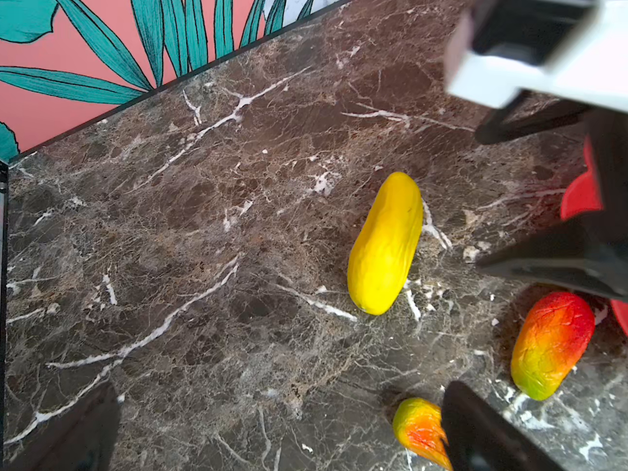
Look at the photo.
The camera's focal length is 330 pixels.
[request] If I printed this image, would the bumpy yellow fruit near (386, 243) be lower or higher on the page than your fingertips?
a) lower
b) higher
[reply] b
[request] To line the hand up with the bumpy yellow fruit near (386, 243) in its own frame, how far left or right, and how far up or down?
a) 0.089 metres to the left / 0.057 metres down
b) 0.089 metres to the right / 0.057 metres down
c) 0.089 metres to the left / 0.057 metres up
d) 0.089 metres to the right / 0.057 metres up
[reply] b
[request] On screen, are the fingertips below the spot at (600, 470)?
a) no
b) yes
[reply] a
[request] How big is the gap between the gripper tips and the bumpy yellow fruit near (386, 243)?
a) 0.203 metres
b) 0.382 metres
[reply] a
